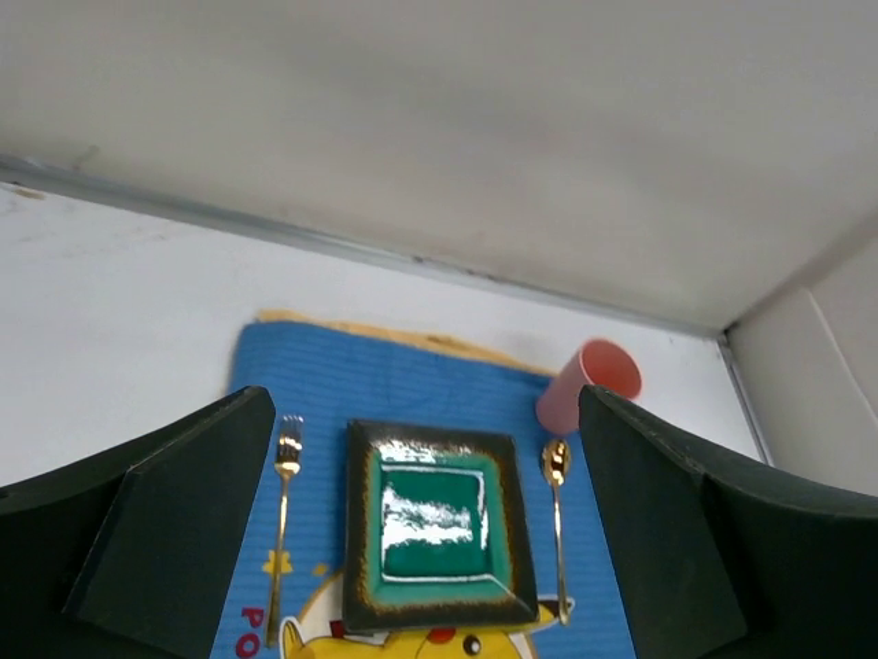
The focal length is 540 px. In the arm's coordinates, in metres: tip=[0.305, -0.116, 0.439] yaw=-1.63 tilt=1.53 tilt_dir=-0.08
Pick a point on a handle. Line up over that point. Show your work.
Handle: at (272, 630)
Spot straight below the gripper: (257, 622)
Error right in the picture ~ 0.014 m
Error up in the picture ~ -0.005 m
Picture right, in the arm's axes = (cos(yaw), sin(yaw)) = (cos(-1.63), sin(-1.63)) = (-0.059, -0.998)
Picture up, in the arm's axes = (-sin(yaw), cos(yaw)) = (0.998, -0.059)
Move = error right * picture right + error up * picture up = 0.014 * (-0.059, -0.998) + (-0.005) * (0.998, -0.059) = (-0.006, -0.014) m
New position = tip + move = (0.305, -0.116) + (-0.006, -0.014) = (0.299, -0.130) m
Length of the move = sqrt((-0.006)**2 + (-0.014)**2) = 0.015 m
Lined up before the move (within 0.02 m)? 0.015 < 0.02, so yes
